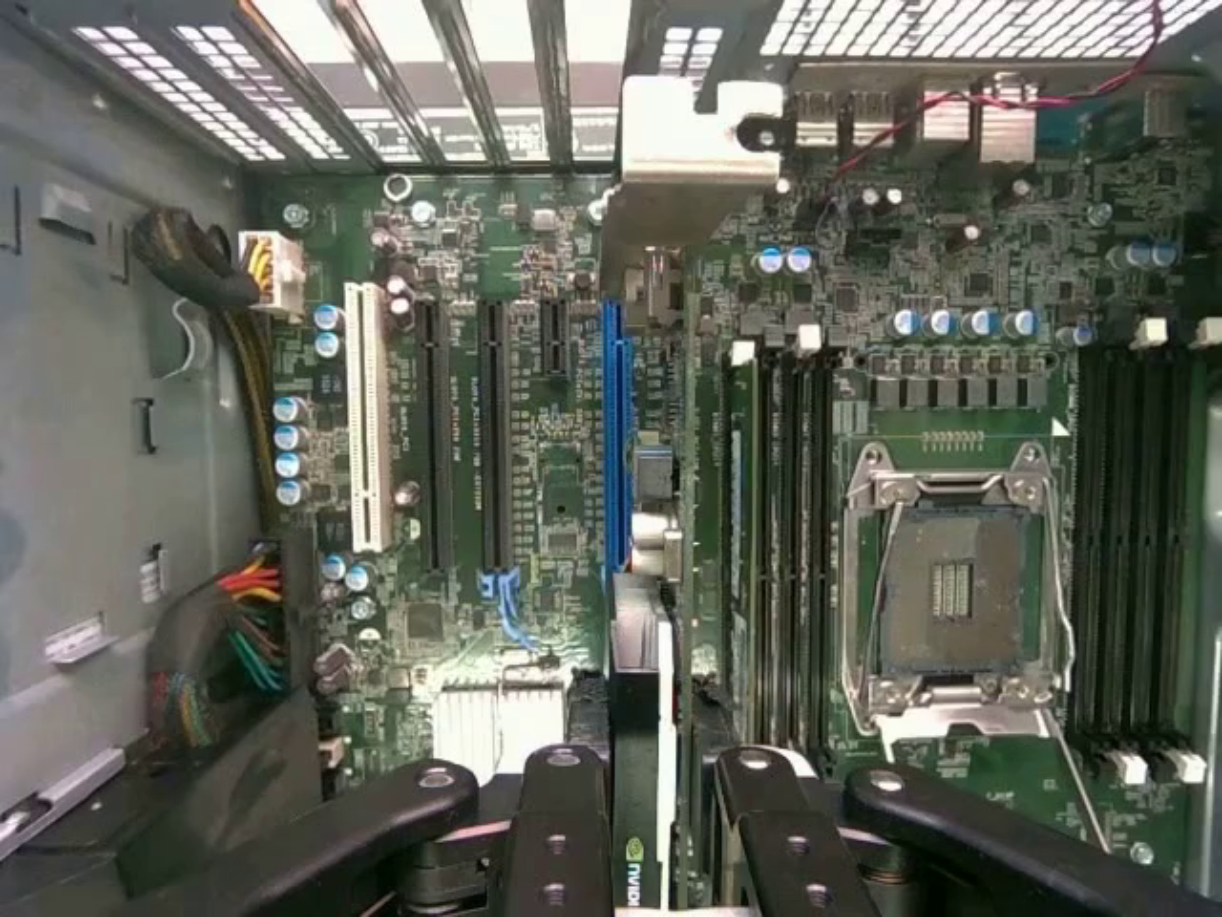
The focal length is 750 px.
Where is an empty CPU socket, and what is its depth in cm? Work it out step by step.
Position in the image: (949, 595)
Endpoints: (951, 469), (956, 717)
Size in the image = sqrt((956 - 951)^2 + (717 - 469)^2) = 248 px
Physical size ≈ 8.5 cm
Distance from the camera = focal length * physical size / size in the image = 750 * 8.5 / 248 = 25.7 cm
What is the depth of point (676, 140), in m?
0.11
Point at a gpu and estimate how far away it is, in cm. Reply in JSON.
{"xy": [644, 755], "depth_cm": 12.8}
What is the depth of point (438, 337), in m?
0.24
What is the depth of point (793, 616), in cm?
25.9
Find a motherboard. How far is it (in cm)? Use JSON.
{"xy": [545, 480], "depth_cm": 25.6}
